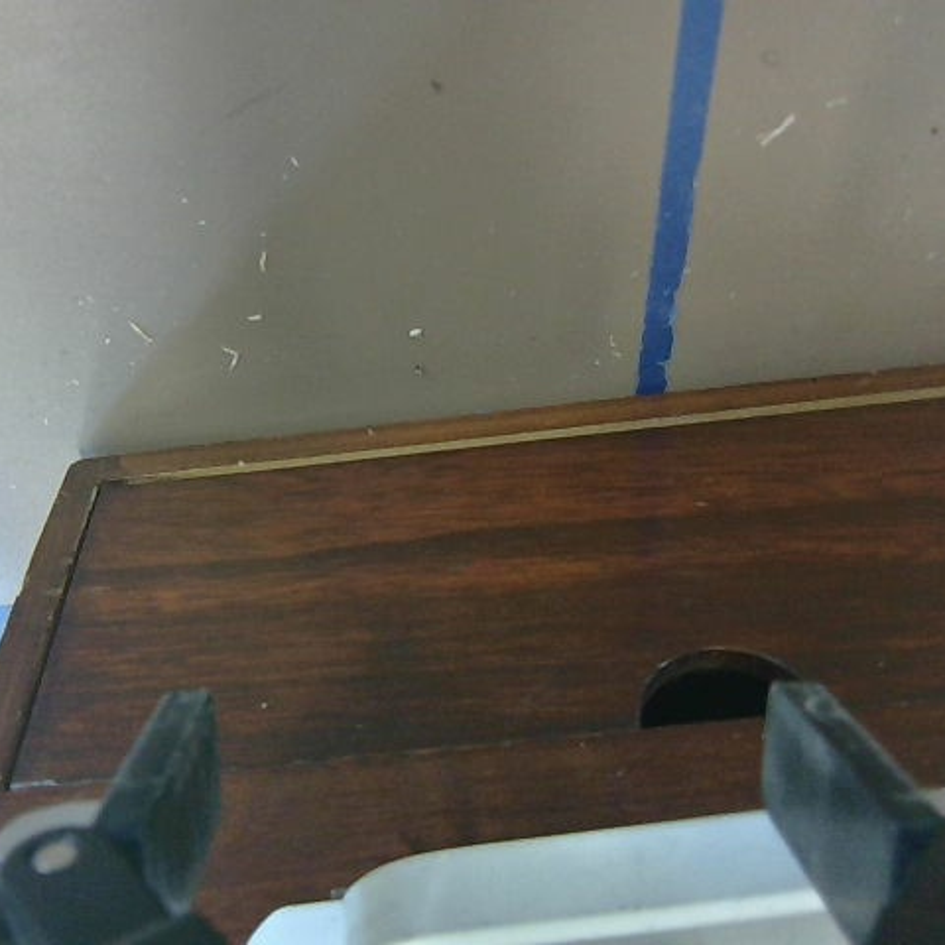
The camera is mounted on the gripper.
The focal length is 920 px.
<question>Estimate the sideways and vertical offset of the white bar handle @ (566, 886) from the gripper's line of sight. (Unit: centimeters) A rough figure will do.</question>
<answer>Right by 1 centimetre and down by 3 centimetres.</answer>
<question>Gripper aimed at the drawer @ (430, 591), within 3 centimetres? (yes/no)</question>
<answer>Yes.</answer>
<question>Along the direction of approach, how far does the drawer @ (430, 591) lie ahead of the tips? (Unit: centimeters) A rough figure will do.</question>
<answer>Approx. 7 centimetres.</answer>
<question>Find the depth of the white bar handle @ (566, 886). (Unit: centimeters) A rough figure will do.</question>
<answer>Approx. 16 centimetres.</answer>
